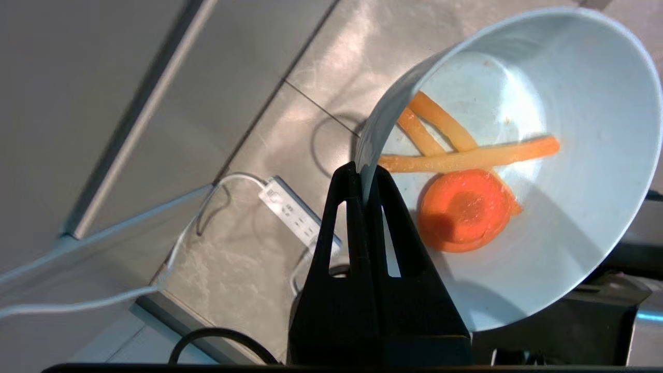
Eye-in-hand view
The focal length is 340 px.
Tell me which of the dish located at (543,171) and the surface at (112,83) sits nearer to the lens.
The closer one is the dish located at (543,171).
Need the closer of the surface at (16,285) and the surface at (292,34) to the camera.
That would be the surface at (16,285).
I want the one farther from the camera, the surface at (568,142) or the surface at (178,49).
The more distant is the surface at (178,49).
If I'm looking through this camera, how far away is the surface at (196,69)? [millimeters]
I'd say 343 millimetres.
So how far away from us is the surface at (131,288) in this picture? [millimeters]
It's 650 millimetres away.
